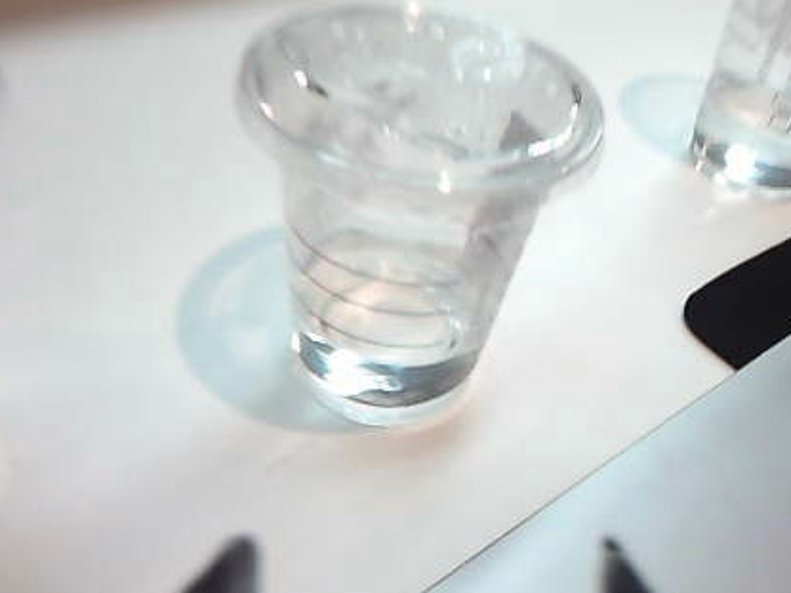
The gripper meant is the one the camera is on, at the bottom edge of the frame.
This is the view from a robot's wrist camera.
I want to know the distance between the gripper fingertips and the coffee cup at 412,206.
1) 253 mm
2) 121 mm
3) 1104 mm
4) 528 mm

2

